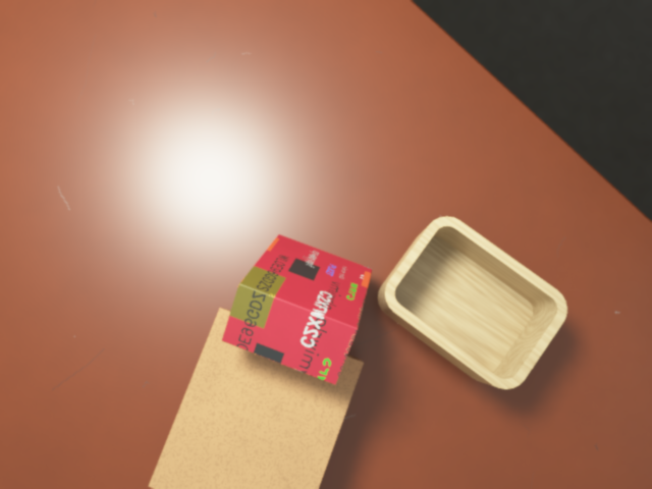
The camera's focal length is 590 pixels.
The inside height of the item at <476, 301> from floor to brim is 39mm.
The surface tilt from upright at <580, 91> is 0°.
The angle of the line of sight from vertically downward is 8°.
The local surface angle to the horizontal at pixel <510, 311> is 0°.
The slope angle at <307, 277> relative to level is 62°.
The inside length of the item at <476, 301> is 81mm.
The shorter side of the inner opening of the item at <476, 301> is 54mm.
